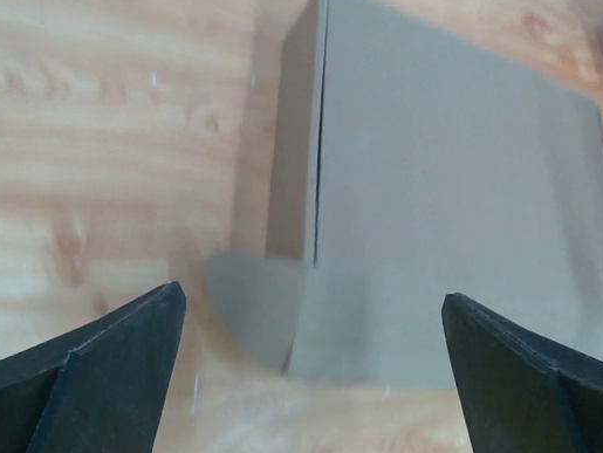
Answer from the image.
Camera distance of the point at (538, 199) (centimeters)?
30.5 centimeters.
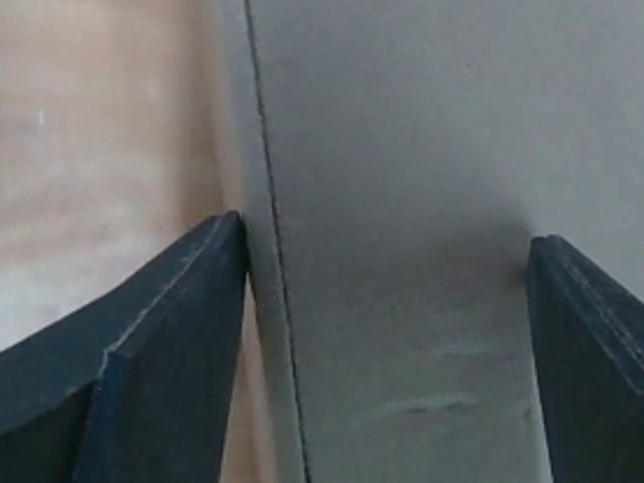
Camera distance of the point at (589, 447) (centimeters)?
10.2 centimeters.
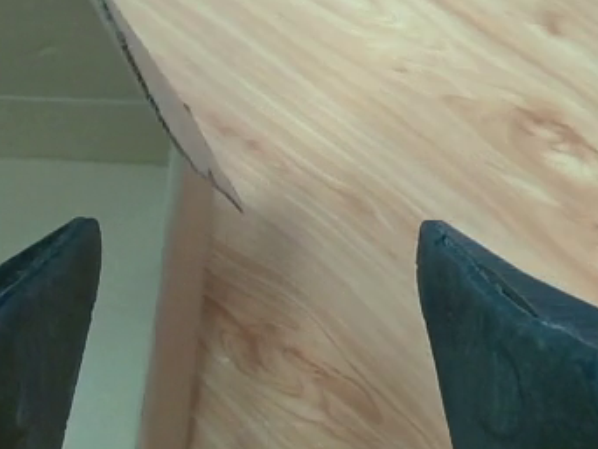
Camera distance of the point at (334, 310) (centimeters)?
33.7 centimeters.
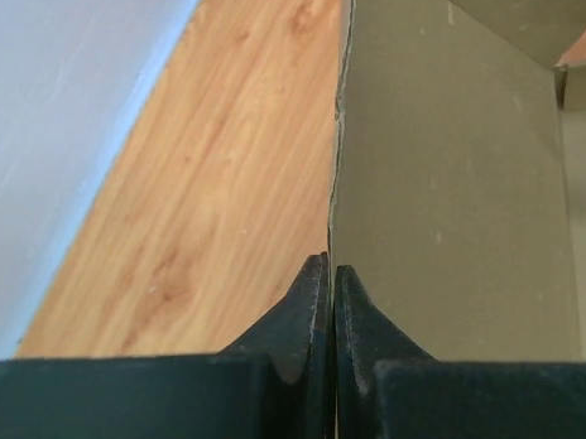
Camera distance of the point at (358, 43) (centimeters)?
18.5 centimeters.
